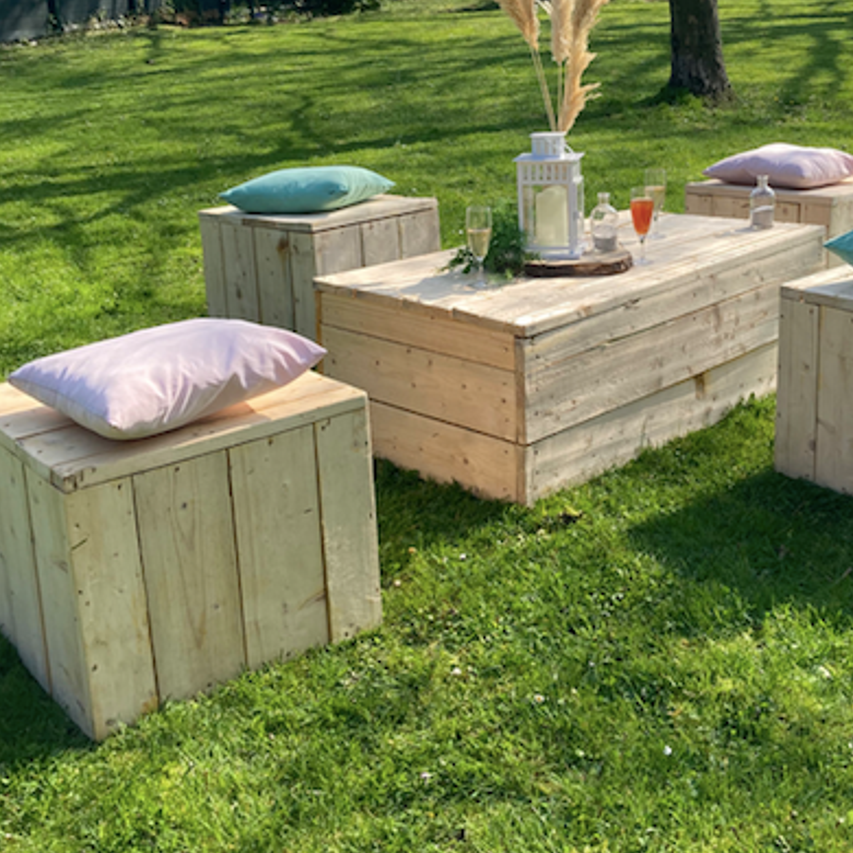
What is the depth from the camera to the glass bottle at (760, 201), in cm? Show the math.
Opposite edges: (762, 174), (762, 229)
Real size across the view ≈ 20.4 cm
Size in pixels = 229 - 174 = 55 px
Focal length ≈ 1140 px
Depth = focal length · real size / size in pixels = 1140 · 20.4 / 55 = 422.8 cm
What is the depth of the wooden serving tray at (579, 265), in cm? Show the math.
Opposite edges: (522, 268), (633, 262)
Real size across the view ≈ 35.3 cm
Size in pixels = √((633 - 522)² + (268 - 262)²) = 111 px
Depth = focal length · real size / size in pixels = 1140 · 35.3 / 111 = 362.5 cm
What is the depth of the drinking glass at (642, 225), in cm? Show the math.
Opposite edges: (641, 186), (641, 256)
Real size across the view ≈ 23.4 cm
Size in pixels = 256 - 186 = 70 px
Depth = focal length · real size / size in pixels = 1140 · 23.4 / 70 = 381.1 cm
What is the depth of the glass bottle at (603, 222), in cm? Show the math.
Opposite edges: (604, 191), (604, 253)
Real size across the view ≈ 21.3 cm
Size in pixels = 253 - 191 = 62 px
Depth = focal length · real size / size in pixels = 1140 · 21.3 / 62 = 391.6 cm
